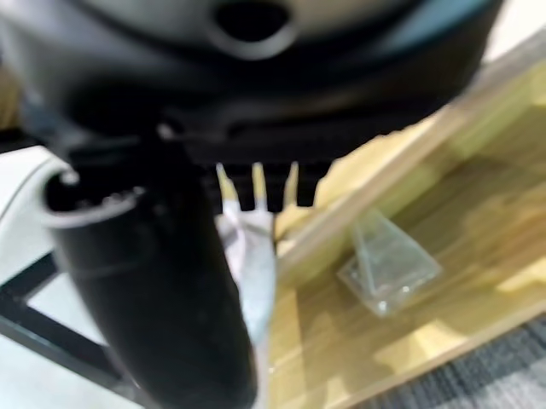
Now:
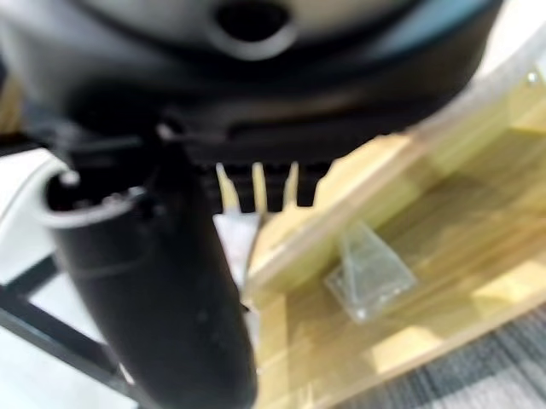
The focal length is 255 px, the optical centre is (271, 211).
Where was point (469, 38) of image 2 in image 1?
on the gripper
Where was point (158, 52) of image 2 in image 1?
on the gripper
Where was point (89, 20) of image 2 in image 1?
on the gripper
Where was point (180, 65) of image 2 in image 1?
on the gripper
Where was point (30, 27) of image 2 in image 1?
on the gripper
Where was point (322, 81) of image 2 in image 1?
on the gripper
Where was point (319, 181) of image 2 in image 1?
on the gripper
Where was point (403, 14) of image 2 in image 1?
on the gripper
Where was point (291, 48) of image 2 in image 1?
on the gripper
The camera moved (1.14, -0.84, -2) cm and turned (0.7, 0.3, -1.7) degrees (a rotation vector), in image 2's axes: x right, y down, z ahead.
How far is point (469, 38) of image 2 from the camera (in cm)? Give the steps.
In image 1: it moves with the camera, so can't triangulate
Estimated depth ≈ 4.5 cm
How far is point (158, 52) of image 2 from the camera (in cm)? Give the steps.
In image 1: it moves with the camera, so can't triangulate
Estimated depth ≈ 4.0 cm
